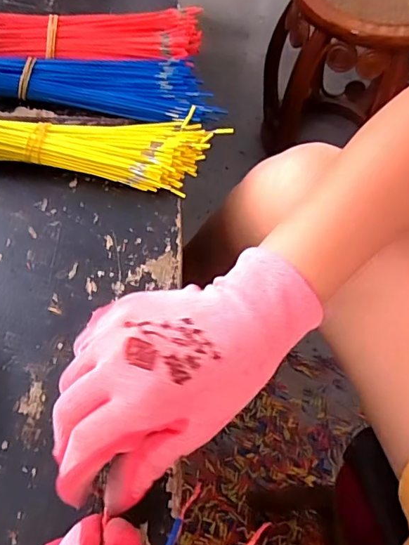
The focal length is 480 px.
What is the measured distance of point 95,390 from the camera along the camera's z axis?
0.216 m

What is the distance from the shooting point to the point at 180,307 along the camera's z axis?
0.793ft

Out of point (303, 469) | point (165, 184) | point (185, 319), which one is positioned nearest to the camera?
point (185, 319)

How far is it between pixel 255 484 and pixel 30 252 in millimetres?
618

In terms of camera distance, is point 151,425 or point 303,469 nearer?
point 151,425

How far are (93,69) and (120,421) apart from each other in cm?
36.5

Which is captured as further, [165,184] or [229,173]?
[229,173]

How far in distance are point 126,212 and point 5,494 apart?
0.220 metres

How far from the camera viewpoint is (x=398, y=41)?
35.52 inches

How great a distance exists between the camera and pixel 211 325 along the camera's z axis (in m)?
0.235

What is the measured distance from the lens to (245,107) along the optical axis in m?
1.328

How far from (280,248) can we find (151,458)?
0.137 m

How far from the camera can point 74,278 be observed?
0.351 metres

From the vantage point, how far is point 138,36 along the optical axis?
0.479 m

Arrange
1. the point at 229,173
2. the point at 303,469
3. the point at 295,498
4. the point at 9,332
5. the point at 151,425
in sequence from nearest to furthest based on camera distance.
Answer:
the point at 151,425
the point at 9,332
the point at 295,498
the point at 303,469
the point at 229,173

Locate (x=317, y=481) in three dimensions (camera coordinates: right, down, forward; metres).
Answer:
(0.182, 0.346, 0.824)

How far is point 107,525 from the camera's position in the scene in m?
0.217

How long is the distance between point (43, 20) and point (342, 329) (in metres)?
0.416

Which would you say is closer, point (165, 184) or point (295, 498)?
point (165, 184)

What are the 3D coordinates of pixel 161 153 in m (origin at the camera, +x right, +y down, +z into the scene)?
(-0.037, -0.099, 0.398)

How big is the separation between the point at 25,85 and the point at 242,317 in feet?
1.094

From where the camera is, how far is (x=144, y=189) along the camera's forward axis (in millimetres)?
401

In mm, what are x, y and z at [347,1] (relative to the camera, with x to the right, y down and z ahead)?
(259, -503, 915)
